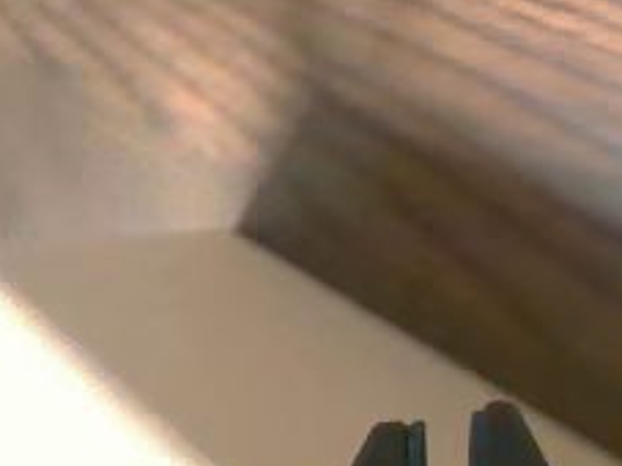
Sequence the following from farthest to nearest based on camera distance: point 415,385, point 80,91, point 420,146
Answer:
point 80,91 > point 420,146 > point 415,385

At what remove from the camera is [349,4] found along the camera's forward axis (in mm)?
271

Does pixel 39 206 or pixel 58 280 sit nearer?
pixel 58 280

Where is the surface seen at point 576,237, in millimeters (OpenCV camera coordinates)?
(68, 1, 222)

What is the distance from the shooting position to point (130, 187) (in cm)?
35.6

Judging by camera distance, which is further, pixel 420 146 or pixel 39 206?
pixel 39 206

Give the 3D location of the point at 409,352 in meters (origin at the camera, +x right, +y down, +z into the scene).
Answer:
(0.028, 0.033, 0.252)

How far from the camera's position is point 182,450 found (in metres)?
0.18

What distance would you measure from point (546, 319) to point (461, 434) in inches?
1.52

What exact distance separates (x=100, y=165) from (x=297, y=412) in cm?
19.3

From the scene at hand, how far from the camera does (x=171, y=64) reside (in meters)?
0.34

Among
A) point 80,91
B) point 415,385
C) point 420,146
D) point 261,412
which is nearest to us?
point 261,412

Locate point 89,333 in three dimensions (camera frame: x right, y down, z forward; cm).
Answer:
(-5.1, 2.3, 22.1)

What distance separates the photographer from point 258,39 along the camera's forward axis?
0.30 meters

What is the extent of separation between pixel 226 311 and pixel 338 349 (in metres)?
0.03

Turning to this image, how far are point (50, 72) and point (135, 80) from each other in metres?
0.06

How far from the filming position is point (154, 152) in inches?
13.54

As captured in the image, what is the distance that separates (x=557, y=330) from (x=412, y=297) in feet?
0.16

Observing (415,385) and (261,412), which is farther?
(415,385)

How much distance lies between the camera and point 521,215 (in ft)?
0.76

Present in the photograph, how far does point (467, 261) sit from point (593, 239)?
0.129 feet

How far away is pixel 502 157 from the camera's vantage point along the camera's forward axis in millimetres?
236

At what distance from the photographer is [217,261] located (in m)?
0.29
